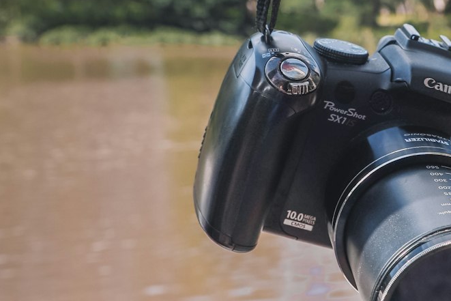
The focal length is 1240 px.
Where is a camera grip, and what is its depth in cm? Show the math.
Pixel: (243, 158)
Edges: (224, 246), (256, 68)
Size in pixels = sqrt((256 - 224)**2 + (246 - 68)**2) = 181 px
True size ~ 7.6 cm
Depth = focal length * true size / size in pixels = 1240 * 7.6 / 181 = 52.1 cm
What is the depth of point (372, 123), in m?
0.534
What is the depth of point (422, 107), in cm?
53.9
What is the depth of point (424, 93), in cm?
53.3
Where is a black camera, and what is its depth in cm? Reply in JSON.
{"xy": [379, 190], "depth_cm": 49.3}
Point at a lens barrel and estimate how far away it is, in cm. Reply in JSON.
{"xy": [440, 269], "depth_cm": 43.6}
